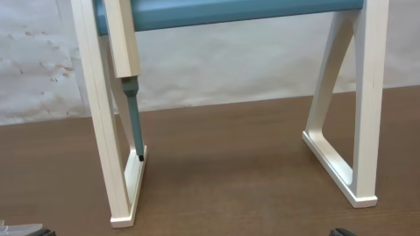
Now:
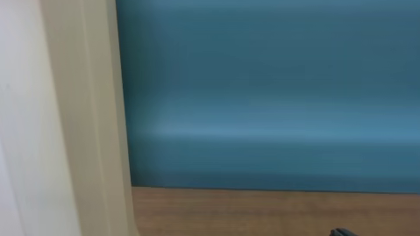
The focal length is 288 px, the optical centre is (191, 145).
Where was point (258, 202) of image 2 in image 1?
[220, 121]
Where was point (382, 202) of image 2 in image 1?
[303, 113]
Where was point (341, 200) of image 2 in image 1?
[276, 115]
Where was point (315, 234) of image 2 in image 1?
[256, 131]
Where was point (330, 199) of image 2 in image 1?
[268, 115]
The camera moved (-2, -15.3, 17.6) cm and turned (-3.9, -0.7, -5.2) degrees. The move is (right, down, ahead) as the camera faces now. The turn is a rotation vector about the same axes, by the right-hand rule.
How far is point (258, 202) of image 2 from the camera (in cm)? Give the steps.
Match in image 1: (220, 121)
Lens distortion: small
With the camera's turn undone = (220, 121) rotated by (3.9, 0.7, 5.2) degrees = (227, 104)
Disparity in y = 104 − 202 = -98 px
Pixels from centre = 104 − 145 = -41 px
Depth = (focal length × move down − pixels from centre × move ahead) / disparity = (288 × (-15.3) − (-41) × 17.6) / (-98) = (-4406.4 − (-721.6)) / (-98) = -3684.8 / (-98) = 37.6 cm
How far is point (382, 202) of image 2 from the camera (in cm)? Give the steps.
Match in image 1: (303, 113)
Lens distortion: small
With the camera's turn undone = (303, 113) rotated by (3.9, 0.7, 5.2) degrees = (311, 103)
Disparity in y = 103 − 202 = -99 px
Pixels from centre = 103 − 145 = -42 px
Depth = (focal length × move down − pixels from centre × move ahead) / disparity = (288 × (-15.3) − (-42) × 17.6) / (-99) = (-4406.4 − (-739.2)) / (-99) = -3667.2 / (-99) = 37.0 cm
